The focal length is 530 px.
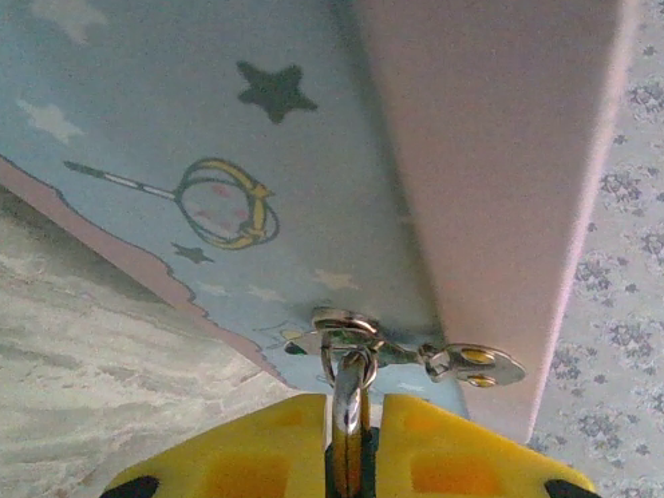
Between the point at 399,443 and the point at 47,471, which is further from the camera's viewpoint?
the point at 47,471

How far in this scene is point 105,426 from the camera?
154mm

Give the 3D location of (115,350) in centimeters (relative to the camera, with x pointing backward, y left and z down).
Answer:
(-14.8, 6.1, 2.8)

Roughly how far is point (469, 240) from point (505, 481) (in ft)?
0.101

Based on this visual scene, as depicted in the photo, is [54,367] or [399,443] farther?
[54,367]

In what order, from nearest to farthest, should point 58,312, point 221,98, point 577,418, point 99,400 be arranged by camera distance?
point 221,98 → point 58,312 → point 99,400 → point 577,418

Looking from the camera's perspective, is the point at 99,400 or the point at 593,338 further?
the point at 593,338

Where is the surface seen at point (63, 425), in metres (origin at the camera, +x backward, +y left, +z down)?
(-0.141, 0.071, 0.047)

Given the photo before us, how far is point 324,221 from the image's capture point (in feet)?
0.234

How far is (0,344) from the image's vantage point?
0.117m

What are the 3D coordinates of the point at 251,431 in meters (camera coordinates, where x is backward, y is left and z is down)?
(-0.077, 0.012, 0.026)

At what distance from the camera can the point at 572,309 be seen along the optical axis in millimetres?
620

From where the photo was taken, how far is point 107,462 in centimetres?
16.1

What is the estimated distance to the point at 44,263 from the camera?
0.391ft

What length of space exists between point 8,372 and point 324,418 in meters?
0.083

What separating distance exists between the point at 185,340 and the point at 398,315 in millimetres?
105

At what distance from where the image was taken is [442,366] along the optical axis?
0.317 ft

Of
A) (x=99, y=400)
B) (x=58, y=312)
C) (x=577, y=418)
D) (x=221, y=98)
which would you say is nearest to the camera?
(x=221, y=98)

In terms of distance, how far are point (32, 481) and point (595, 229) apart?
0.625 metres

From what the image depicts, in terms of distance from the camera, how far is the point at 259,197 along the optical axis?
0.071m

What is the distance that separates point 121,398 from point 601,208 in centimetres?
60.7

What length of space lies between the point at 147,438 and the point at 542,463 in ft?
0.466

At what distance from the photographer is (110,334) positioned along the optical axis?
14.4 centimetres
